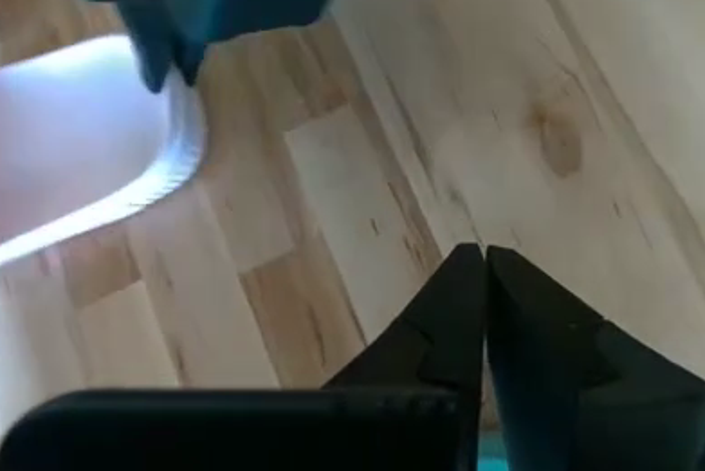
[request] how far forward must the claw go to be level with the pale pink rubber slide at (15, 156)
Measure in inches. Digits only.
[reply] 6.8
[request] If you want to line up with the pale pink rubber slide at (15, 156), is it a left or a right move?
[reply] left
